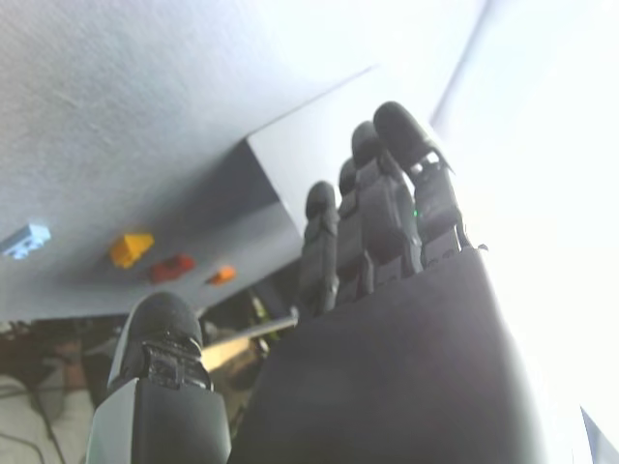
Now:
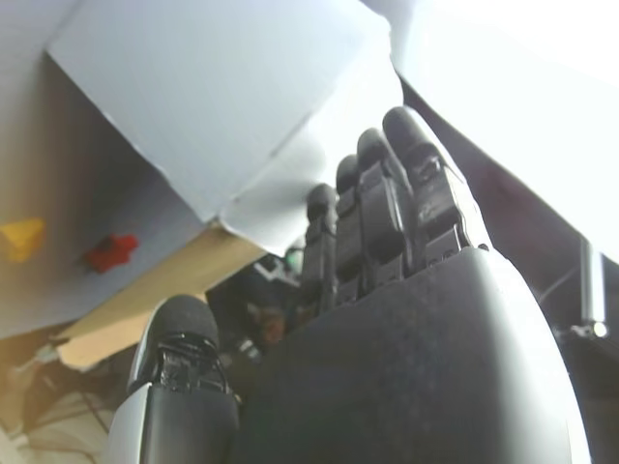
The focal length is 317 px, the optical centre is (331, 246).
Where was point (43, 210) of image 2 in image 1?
[158, 230]
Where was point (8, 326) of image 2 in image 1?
[58, 310]
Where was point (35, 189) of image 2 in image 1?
[166, 216]
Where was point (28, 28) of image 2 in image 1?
[247, 126]
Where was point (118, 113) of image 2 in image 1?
[296, 207]
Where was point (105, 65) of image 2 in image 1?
[295, 171]
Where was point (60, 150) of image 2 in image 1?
[202, 195]
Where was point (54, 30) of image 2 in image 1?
[259, 130]
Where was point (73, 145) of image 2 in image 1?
[212, 193]
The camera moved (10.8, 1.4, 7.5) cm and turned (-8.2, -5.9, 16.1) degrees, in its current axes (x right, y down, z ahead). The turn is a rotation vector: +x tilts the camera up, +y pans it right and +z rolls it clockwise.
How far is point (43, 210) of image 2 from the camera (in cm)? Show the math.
Match in image 1: (158, 230)
Lens distortion: small
With the camera's turn undone = (158, 230) rotated by (8.2, 5.9, -16.1) degrees = (193, 229)
Disparity in x = 193 − 43 = 150 px
Pixels from centre = 193 − 331 = -138 px
Depth = (focal length × move right − pixels from centre × move ahead) ÷ disparity = (317 × 10.8 − (-138) × 7.5) ÷ 150 = (3423.6 − (-1035)) ÷ 150 = 4458.6 ÷ 150 = 29.7 cm
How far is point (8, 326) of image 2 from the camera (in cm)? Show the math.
Match in image 1: (58, 310)
Lens distortion: too large to triangulate
Depth by eye ≈ 36.5 cm
